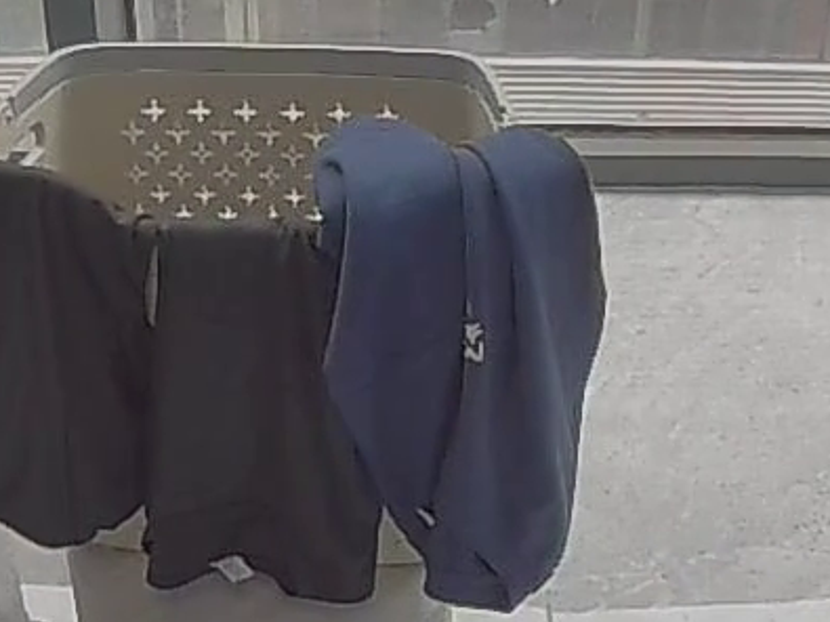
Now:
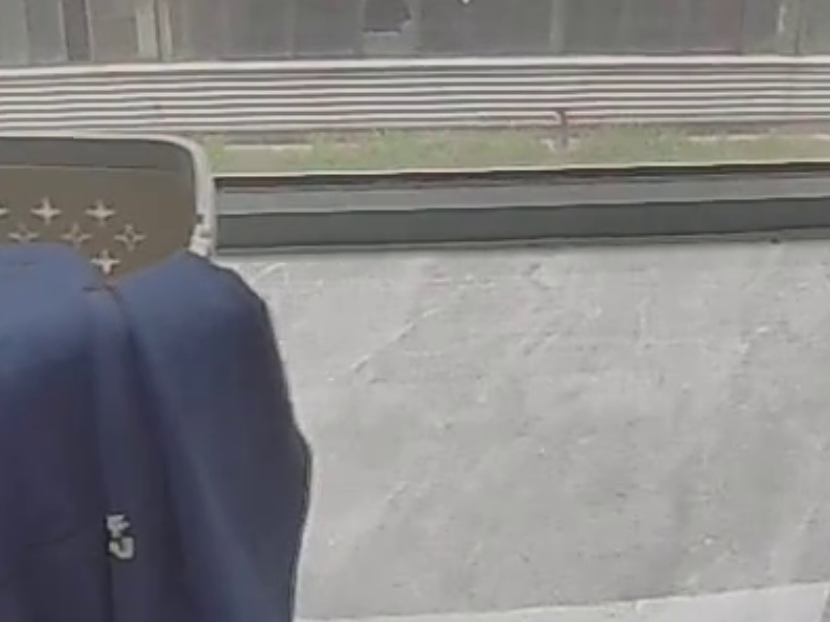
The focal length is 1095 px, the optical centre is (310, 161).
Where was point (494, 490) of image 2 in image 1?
[685, 383]
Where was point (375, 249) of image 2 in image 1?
hidden
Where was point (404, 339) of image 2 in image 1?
hidden
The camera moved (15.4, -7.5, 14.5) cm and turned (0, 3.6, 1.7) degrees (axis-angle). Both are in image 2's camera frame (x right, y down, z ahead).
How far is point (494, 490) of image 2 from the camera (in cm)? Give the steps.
In image 1: (685, 383)
Lens distortion: too large to triangulate
Depth ≈ 92.8 cm
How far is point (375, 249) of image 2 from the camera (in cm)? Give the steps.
In image 1: hidden, so can't triangulate
Depth ≈ 131.0 cm
